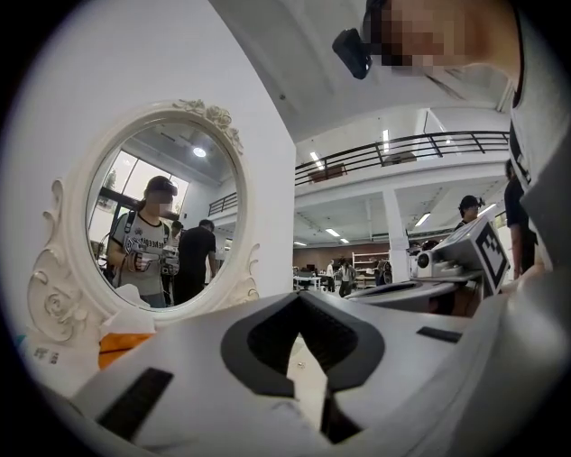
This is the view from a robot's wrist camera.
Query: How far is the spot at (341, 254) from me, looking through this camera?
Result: about 173.6in
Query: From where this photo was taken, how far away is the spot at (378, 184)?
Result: about 84.7in
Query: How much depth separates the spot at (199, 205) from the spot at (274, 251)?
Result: about 11.0in
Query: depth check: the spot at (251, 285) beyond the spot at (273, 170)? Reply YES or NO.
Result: NO
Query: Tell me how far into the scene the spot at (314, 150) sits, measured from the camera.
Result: about 105.5in
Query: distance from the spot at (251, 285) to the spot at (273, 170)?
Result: about 23.0in
